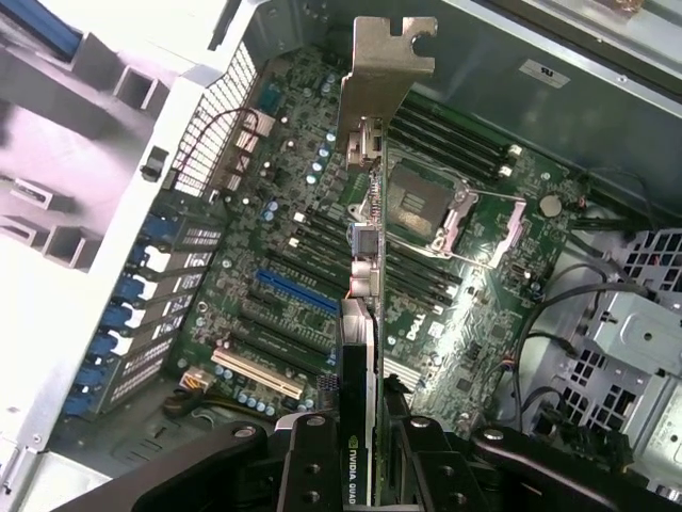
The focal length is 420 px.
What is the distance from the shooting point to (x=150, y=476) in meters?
0.082

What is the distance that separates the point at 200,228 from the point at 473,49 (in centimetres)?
22.8

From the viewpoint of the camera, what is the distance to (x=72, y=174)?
39.2 cm

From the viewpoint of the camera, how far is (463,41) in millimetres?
271

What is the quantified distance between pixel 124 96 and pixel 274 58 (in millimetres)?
135

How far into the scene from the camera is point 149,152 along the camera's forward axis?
0.753 feet

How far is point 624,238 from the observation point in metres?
0.397

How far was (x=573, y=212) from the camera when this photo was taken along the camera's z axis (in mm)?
381

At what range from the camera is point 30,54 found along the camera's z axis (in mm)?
383

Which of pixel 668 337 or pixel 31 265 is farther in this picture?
pixel 31 265

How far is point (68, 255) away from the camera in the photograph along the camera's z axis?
1.209 feet

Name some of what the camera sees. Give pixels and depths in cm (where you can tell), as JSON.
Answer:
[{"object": "motherboard", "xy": [480, 277], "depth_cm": 38.1}, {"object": "gpu", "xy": [362, 320]}]

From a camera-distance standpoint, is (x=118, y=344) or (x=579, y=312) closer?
(x=118, y=344)

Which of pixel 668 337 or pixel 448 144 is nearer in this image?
pixel 668 337

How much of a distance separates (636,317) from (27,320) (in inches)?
20.68

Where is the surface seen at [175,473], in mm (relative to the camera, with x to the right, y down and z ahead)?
(-33, 43, 84)

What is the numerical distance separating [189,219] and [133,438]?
153 mm

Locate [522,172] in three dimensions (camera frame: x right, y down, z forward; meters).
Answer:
(0.166, -0.080, 0.379)
